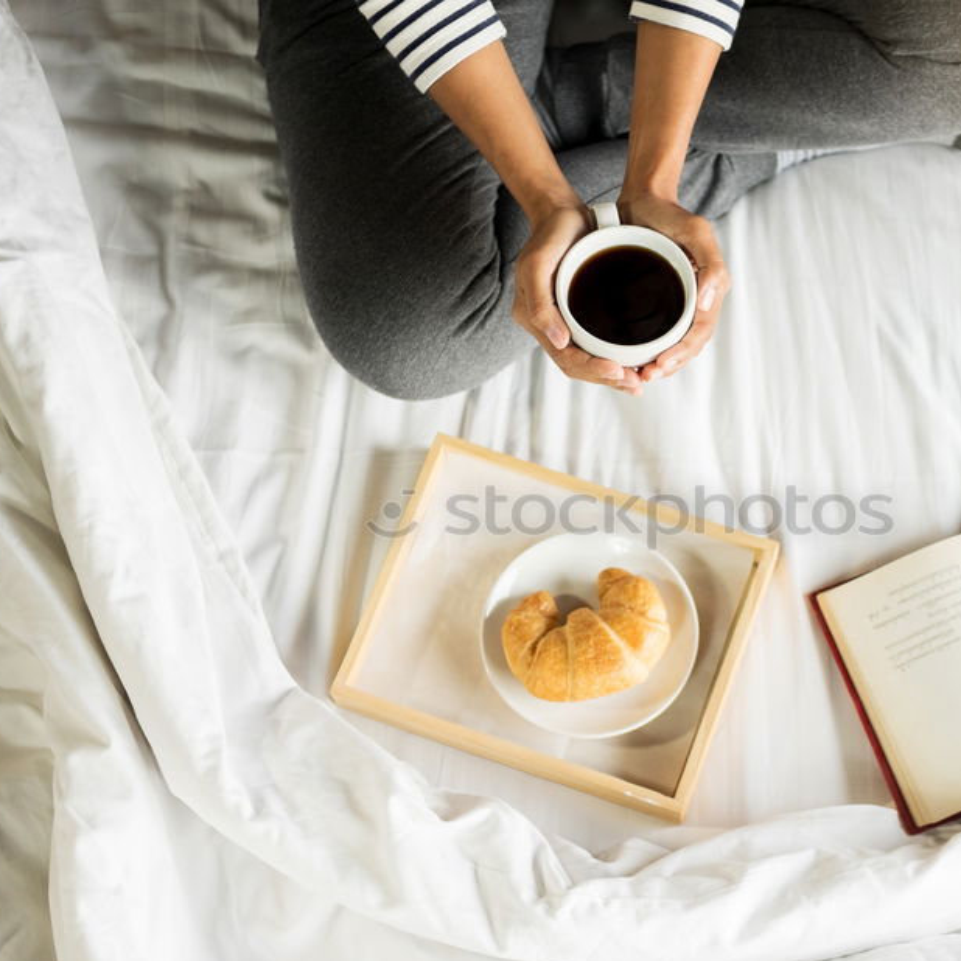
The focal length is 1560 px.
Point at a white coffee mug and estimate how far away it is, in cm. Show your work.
Location: (613, 241)
Opposite edges: (602, 202), (642, 363)
Apparent span = sqrt((642 - 602)^2 + (363 - 202)^2) = 166 px
Physical span: about 10.3 cm
Depth = focal length * physical span / apparent span = 1560 * 10.3 / 166 = 96.8 cm
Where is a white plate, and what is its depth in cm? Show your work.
Location: (580, 585)
Opposite edges: (527, 548), (655, 716)
Apparent span = sqrt((655 - 527)^2 + (716 - 548)^2) = 211 px
Physical span: about 16.1 cm
Depth = focal length * physical span / apparent span = 1560 * 16.1 / 211 = 119.0 cm
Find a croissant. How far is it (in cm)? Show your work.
Location: (587, 639)
Opposite edges: (507, 664), (666, 616)
Apparent span = sqrt((666 - 507)^2 + (664 - 616)^2) = 166 px
Physical span: about 12.1 cm
Depth = focal length * physical span / apparent span = 1560 * 12.1 / 166 = 113.7 cm
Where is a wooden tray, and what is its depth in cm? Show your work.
Location: (456, 583)
Opposite edges: (378, 580), (733, 677)
Apparent span = sqrt((733 - 378)^2 + (677 - 580)^2) = 368 px
Physical span: about 28.4 cm
Depth = focal length * physical span / apparent span = 1560 * 28.4 / 368 = 120.4 cm
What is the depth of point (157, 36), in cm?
133.7
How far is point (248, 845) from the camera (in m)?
1.05
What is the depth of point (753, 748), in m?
1.19
